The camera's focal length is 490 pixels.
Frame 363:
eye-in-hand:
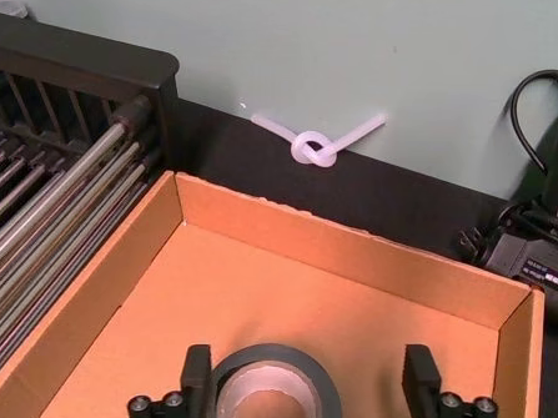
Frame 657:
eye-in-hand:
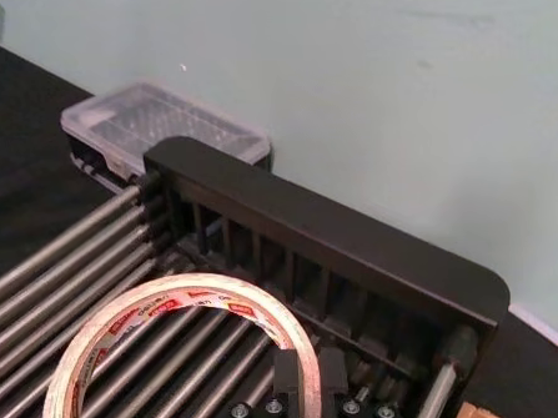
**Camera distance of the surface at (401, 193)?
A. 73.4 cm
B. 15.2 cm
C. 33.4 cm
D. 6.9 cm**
C. 33.4 cm

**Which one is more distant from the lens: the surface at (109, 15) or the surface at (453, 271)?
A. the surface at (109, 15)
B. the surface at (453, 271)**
A. the surface at (109, 15)

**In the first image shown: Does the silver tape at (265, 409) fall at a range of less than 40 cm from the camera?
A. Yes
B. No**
A. Yes

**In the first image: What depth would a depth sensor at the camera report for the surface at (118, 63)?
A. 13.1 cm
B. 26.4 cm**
B. 26.4 cm

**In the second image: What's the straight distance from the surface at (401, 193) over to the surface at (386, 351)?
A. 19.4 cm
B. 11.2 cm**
B. 11.2 cm

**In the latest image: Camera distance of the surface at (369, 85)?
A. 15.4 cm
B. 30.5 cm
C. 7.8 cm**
B. 30.5 cm

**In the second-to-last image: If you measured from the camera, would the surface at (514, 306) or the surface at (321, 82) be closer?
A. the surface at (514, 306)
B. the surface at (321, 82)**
A. the surface at (514, 306)

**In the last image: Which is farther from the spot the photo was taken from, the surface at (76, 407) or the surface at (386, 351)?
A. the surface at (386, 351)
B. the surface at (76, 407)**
A. the surface at (386, 351)

